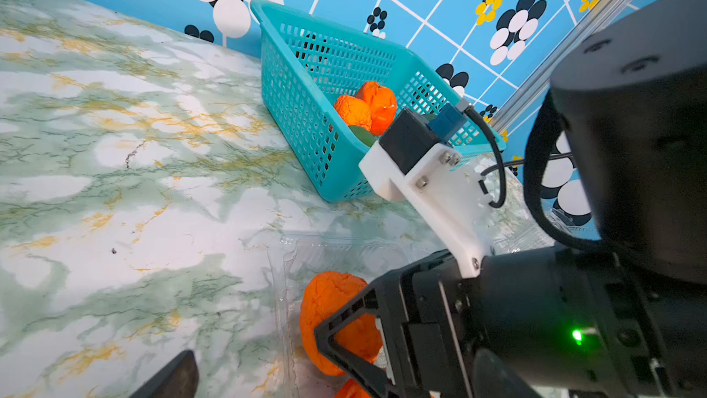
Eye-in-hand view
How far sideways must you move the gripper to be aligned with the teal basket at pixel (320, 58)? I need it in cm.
1.5 cm to the left
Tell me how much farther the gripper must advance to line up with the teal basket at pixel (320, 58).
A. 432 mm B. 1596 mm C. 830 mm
A
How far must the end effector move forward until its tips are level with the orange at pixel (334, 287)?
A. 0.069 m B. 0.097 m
B
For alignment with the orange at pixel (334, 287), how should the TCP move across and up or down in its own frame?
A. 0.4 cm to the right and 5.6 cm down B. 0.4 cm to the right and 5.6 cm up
A
